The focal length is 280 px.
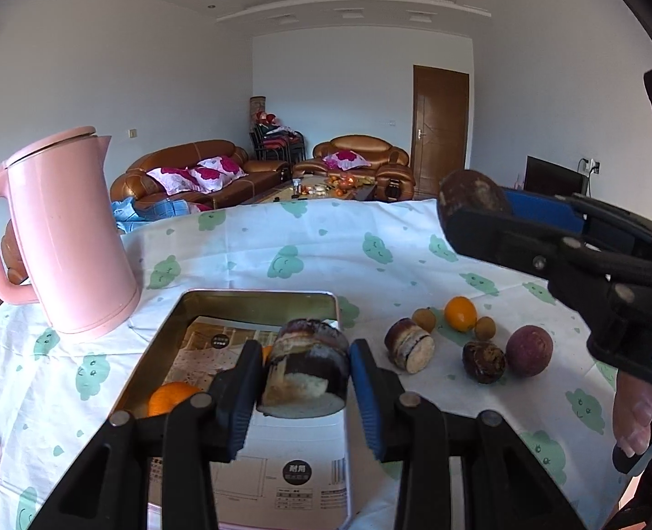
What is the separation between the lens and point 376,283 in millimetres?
348

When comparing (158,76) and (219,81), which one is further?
(219,81)

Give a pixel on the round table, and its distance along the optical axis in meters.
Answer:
[360,247], 0.431 meters

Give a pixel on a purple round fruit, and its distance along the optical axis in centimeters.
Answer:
(529, 350), 19.0 centimeters

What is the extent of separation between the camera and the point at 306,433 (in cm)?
17.0

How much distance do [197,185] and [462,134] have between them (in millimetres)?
3767

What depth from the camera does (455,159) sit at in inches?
149.78

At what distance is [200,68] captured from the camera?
105.38 inches

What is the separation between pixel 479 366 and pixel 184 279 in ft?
1.177

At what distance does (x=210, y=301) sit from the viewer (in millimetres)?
254

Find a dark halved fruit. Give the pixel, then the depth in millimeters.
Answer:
(483, 361), 204 millimeters

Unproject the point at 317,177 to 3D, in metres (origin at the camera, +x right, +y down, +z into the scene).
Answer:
(-0.069, -0.804, 2.498)

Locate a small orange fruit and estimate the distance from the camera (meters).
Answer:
(459,314), 0.264 meters

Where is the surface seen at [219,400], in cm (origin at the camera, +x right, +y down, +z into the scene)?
(-3.2, 4.1, 7.4)

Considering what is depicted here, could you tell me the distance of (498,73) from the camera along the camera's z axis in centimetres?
227.1

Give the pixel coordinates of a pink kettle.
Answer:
(63, 233)

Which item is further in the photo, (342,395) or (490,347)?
(490,347)

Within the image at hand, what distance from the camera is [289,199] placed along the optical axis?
187.6cm

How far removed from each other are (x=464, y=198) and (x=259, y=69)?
500.0 centimetres

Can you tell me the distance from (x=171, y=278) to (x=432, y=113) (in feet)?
14.417

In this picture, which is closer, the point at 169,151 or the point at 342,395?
the point at 342,395

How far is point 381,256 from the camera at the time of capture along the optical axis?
16.66 inches

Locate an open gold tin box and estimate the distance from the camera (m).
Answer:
[250, 302], 0.256 m
